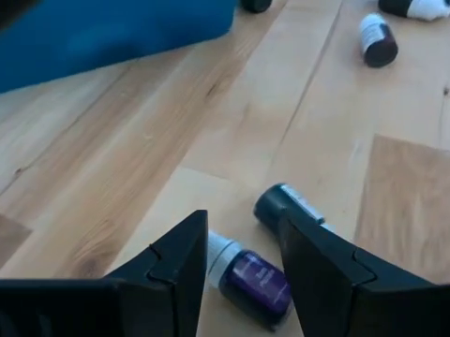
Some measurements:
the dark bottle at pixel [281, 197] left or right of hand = right
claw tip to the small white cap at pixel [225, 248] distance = 1 cm
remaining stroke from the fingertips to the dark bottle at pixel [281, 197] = 1 cm
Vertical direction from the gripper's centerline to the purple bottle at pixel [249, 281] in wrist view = down
